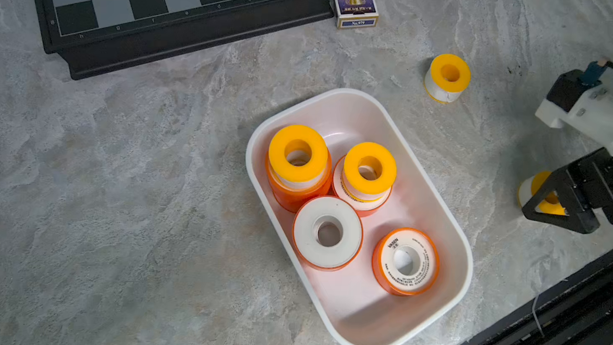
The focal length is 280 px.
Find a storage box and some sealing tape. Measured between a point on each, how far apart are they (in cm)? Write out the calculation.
Storage box: pixel (355, 9), depth: about 40.4 cm
Sealing tape: pixel (406, 256), depth: about 33.6 cm
Difference in the image plane: about 32.7 cm
Depth difference = 40.4 - 33.6 = 6.8 cm
Distance = sqrt(difference in the image plane^2 + depth difference^2) = sqrt(32.7^2 + 6.8^2) = 33.4 cm
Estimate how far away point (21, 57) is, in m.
0.354
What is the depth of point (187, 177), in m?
0.336
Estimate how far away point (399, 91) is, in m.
0.399
